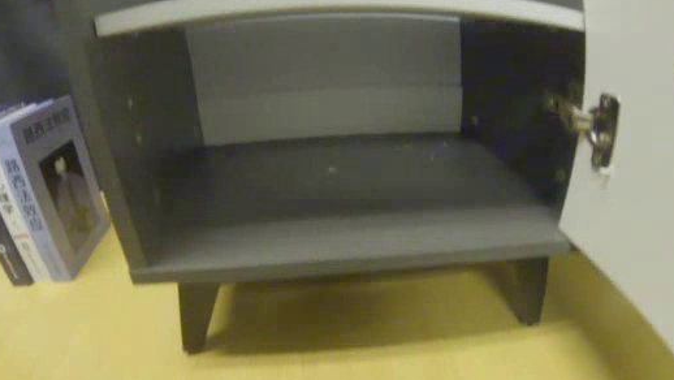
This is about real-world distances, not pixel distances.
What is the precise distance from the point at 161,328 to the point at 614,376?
437 mm

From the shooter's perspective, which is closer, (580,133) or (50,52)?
(580,133)

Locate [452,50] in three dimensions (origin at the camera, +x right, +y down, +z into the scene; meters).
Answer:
(0.151, -0.210, 0.512)

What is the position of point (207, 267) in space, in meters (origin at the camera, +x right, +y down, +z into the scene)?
(-0.090, 0.061, 0.284)

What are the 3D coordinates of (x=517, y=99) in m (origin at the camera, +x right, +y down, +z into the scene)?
(0.182, -0.110, 0.398)

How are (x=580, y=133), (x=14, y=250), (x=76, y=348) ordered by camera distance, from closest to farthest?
(x=580, y=133) < (x=76, y=348) < (x=14, y=250)

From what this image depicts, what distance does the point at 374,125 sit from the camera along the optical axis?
0.55m

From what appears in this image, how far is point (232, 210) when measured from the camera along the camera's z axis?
0.36 meters

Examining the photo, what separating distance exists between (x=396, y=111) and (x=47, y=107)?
1.438ft

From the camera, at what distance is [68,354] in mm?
327

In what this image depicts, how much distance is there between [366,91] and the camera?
0.53 metres

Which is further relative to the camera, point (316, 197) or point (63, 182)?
point (63, 182)

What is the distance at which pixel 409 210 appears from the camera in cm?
35.0

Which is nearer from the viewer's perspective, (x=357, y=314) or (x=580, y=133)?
(x=580, y=133)

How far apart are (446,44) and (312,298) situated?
391 mm

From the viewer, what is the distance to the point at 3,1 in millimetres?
426

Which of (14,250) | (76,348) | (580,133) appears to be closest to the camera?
(580,133)

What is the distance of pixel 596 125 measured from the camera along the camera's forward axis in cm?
25.4

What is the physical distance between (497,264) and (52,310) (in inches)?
20.43

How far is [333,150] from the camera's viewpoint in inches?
19.36

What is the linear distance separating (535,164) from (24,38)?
2.198ft

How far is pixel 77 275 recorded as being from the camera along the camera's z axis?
46.3cm

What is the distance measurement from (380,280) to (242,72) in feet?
1.05
